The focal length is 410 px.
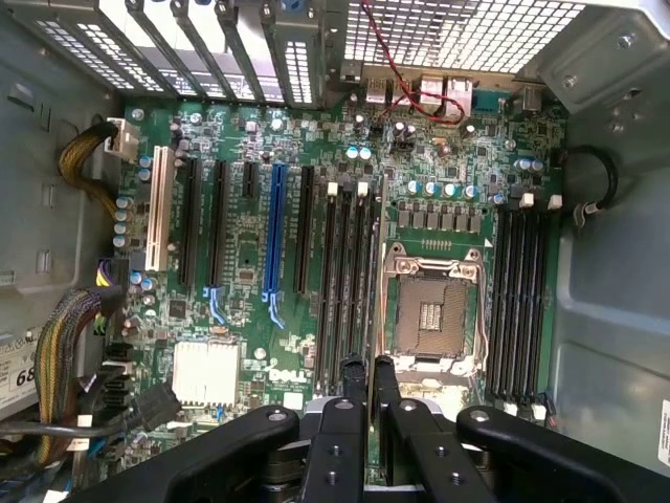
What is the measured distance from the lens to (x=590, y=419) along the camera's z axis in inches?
9.87

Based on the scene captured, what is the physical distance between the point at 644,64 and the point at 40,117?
305 mm

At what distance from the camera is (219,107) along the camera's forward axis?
0.296m

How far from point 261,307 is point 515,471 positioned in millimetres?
223

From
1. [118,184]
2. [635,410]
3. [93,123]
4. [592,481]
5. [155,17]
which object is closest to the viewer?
[592,481]

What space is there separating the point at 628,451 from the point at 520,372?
8.3cm

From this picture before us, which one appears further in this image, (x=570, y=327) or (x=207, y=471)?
(x=570, y=327)

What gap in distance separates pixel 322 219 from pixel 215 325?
0.356ft

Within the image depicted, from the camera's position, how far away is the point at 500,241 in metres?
0.295

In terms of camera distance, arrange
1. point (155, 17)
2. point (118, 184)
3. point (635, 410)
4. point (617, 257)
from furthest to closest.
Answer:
point (118, 184)
point (617, 257)
point (635, 410)
point (155, 17)

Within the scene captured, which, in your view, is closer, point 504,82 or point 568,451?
point 568,451

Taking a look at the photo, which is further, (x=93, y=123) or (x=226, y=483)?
(x=93, y=123)

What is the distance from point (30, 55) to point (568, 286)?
1.168ft

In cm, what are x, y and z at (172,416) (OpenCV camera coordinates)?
(-9.9, 9.8, 25.0)

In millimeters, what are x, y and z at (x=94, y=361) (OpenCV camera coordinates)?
(-169, 74, 288)

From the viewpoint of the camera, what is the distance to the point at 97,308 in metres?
0.222

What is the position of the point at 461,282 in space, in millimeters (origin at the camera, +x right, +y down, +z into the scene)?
(91, 19, 296)

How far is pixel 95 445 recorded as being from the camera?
0.262 meters

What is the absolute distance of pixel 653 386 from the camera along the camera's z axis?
20.4 cm

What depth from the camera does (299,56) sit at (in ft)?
0.709

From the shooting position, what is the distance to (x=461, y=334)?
297 millimetres

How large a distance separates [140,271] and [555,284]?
11.75 inches

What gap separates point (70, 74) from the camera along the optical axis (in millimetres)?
244
